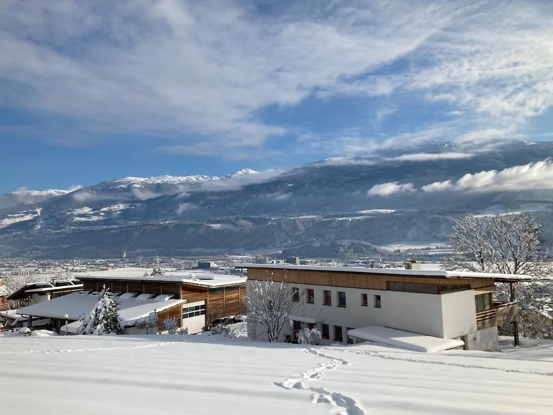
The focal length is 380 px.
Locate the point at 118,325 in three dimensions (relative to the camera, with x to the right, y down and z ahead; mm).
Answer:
(-10087, 7480, 24407)

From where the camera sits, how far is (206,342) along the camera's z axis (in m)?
16.9

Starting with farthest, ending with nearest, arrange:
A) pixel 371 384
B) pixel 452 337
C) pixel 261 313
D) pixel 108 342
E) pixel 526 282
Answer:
pixel 526 282 → pixel 261 313 → pixel 452 337 → pixel 108 342 → pixel 371 384

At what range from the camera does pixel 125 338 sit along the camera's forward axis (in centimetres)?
1788

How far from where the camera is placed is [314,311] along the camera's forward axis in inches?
1030

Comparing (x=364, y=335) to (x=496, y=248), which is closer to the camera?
(x=364, y=335)

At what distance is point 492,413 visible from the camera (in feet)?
17.3

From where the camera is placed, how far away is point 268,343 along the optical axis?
1805cm

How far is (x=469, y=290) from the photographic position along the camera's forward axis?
21995mm

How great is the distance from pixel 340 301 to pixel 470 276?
7866mm

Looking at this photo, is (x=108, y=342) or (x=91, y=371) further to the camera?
(x=108, y=342)

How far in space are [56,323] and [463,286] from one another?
33.4m

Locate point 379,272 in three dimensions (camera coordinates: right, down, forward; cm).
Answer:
(596, 380, 2260)

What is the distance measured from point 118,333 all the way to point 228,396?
2164cm

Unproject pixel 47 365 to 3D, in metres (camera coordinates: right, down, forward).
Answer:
(-4.93, 3.38, 8.22)

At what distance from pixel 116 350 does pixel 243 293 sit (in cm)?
2679

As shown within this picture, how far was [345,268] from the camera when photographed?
2470 cm

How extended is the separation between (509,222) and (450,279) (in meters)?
16.8

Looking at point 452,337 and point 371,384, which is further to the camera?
point 452,337

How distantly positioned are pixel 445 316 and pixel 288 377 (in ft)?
51.0

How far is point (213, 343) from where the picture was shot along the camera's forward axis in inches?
645

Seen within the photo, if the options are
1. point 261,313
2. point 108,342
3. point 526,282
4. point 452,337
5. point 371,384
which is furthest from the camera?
point 526,282

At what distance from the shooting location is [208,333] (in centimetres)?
2672
